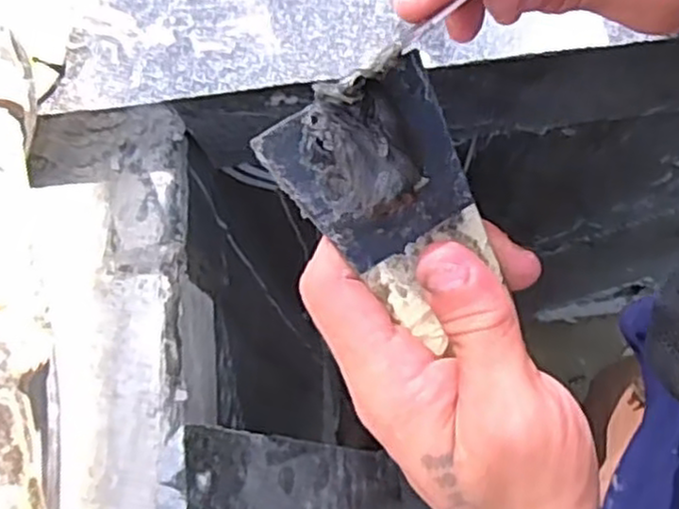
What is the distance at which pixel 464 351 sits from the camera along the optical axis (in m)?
0.220

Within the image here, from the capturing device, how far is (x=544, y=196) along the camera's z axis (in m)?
0.842

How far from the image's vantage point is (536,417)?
209 mm

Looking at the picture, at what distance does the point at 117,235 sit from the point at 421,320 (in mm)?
320

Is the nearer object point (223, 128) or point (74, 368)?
point (74, 368)

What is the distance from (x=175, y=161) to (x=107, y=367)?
0.147 meters

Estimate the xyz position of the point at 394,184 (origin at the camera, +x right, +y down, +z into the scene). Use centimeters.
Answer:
(1.6, -2.0, 20.8)

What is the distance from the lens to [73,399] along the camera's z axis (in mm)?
474

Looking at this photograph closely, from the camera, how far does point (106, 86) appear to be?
19.21 inches

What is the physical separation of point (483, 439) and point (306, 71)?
13.02 inches

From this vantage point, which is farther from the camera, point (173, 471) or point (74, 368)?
point (74, 368)

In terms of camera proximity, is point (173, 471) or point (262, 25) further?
point (262, 25)

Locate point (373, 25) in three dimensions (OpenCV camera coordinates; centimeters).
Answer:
(2.4, -15.8, 49.2)

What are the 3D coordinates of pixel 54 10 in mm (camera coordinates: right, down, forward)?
(-194, -168, 505)

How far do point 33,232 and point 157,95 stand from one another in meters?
0.125

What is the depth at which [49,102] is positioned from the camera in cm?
48.6

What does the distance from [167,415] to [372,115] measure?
0.316m

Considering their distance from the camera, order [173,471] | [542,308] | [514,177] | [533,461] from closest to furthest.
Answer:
[533,461] → [173,471] → [514,177] → [542,308]

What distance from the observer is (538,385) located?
8.49 inches

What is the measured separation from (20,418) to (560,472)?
306 millimetres

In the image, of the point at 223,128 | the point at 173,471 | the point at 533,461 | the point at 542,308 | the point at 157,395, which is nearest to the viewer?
the point at 533,461

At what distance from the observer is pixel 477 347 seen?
21.8 cm

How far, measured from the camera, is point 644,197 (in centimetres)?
88.2
